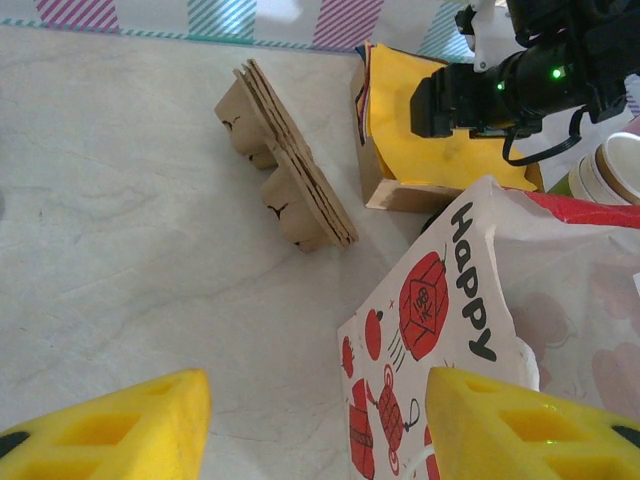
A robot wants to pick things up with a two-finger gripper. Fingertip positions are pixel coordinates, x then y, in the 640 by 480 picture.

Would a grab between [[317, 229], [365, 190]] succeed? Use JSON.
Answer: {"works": false, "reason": "finger_hits_object"}

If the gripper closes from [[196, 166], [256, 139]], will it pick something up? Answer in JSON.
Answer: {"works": false, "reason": "finger_hits_object"}

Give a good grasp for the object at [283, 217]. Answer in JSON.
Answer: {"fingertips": [[253, 174], [312, 151]]}

